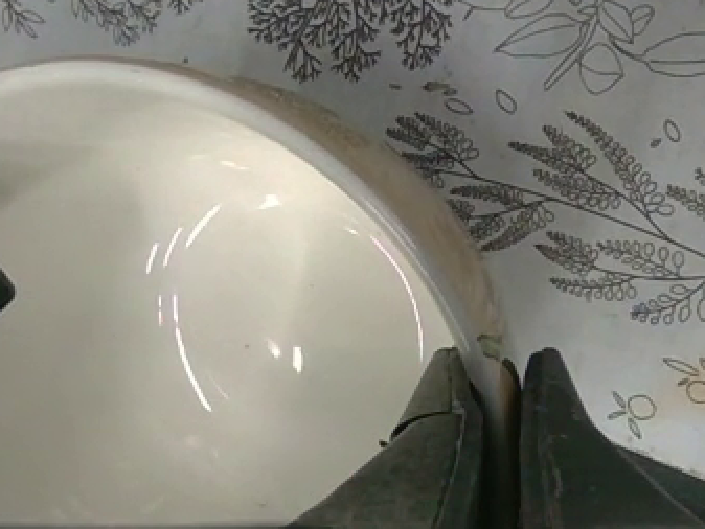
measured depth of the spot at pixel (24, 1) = 23 cm
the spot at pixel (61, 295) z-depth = 18 cm
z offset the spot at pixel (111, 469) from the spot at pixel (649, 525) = 12 cm
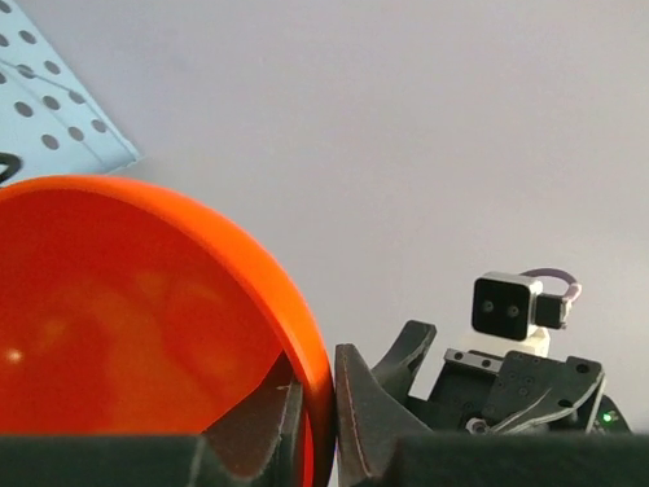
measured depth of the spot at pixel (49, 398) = 16 cm
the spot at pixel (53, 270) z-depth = 15 cm
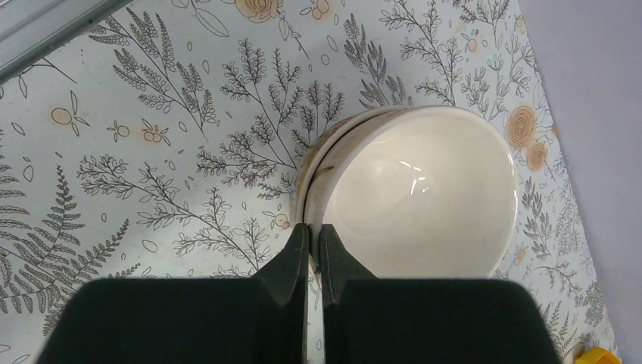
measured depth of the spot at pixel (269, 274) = 9 cm
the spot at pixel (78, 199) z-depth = 18 cm
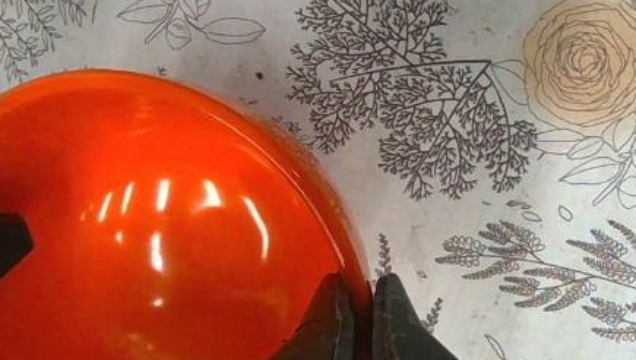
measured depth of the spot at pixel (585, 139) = 19 cm
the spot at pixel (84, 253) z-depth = 18 cm
